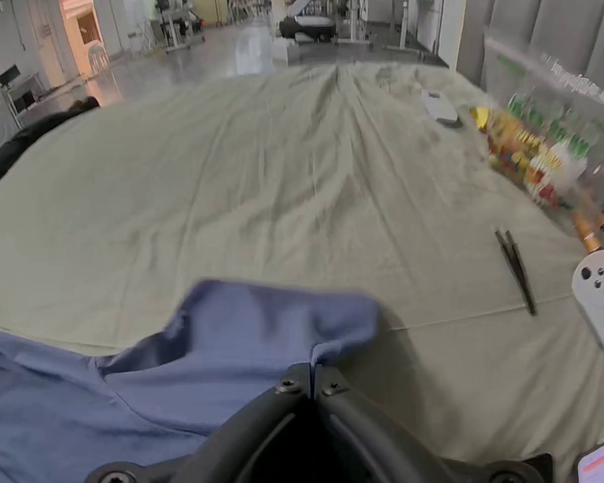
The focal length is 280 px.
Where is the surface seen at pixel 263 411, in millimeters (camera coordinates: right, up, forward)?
(-11, -49, 72)

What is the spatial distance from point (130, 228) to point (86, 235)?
0.081 metres

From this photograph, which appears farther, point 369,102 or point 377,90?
point 377,90

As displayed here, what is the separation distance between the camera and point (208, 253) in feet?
0.946

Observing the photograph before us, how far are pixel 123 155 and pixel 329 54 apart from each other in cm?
292.2

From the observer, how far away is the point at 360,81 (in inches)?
23.37

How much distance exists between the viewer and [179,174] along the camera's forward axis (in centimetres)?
39.0

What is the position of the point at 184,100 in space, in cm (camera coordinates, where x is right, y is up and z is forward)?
(-29.4, 35.2, 61.5)

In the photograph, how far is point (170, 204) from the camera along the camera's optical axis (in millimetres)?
346

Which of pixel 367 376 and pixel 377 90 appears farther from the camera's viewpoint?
pixel 377 90

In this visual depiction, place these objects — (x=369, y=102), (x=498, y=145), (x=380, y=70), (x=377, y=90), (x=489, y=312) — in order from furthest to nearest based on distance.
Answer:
(x=380, y=70), (x=377, y=90), (x=369, y=102), (x=498, y=145), (x=489, y=312)

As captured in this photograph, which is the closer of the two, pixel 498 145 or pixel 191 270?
pixel 191 270

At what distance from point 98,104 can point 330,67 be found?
3.848 ft

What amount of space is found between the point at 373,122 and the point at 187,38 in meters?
5.915

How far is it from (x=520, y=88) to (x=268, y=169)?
1.117 ft

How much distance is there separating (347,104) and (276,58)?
272.5 centimetres

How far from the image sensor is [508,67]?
0.776ft

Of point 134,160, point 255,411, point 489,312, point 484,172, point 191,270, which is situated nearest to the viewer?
point 255,411

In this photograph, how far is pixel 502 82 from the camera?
0.260 metres

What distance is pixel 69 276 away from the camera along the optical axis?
10.99 inches

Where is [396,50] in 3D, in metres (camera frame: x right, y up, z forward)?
(1.114, 2.320, 2.794)

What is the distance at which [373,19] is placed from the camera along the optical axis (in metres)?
3.778

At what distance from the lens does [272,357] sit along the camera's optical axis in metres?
0.196
